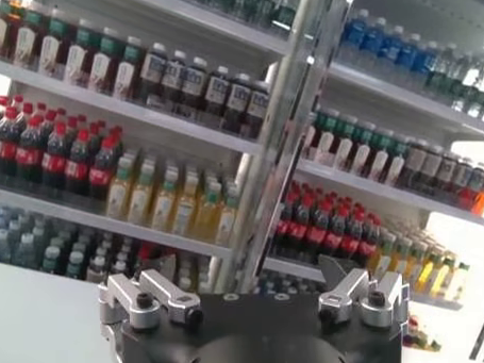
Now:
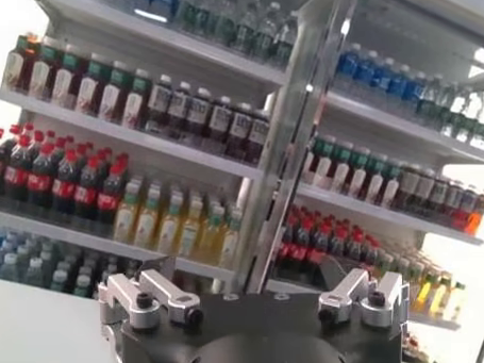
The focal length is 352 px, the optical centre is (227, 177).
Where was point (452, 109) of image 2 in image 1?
[465, 82]
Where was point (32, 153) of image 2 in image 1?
[20, 126]
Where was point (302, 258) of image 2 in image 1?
[302, 236]
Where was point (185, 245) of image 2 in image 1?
[180, 222]
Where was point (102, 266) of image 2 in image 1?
[96, 243]
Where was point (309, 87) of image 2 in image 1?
[309, 59]
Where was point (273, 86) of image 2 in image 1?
[275, 56]
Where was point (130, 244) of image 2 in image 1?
[124, 220]
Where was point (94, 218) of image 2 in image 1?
[85, 194]
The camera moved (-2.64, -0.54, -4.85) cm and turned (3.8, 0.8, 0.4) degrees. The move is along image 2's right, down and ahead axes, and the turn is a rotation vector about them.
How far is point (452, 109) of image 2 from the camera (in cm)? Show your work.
In image 1: (465, 82)
Lens distortion: small
Corrected for the turn = (465, 82) rotated by (-3.8, -0.8, -0.4) degrees = (454, 106)
Parallax in y = 106 - 109 = -3 px, too small to triangulate
Depth by eye ≈ 137.9 cm
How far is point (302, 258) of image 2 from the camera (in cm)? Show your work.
In image 1: (302, 236)
Lens distortion: small
Corrected for the turn = (302, 236) rotated by (-3.8, -0.8, -0.4) degrees = (298, 260)
Parallax in x = 298 - 302 = -4 px, too small to triangulate
Depth by eye ≈ 125.9 cm
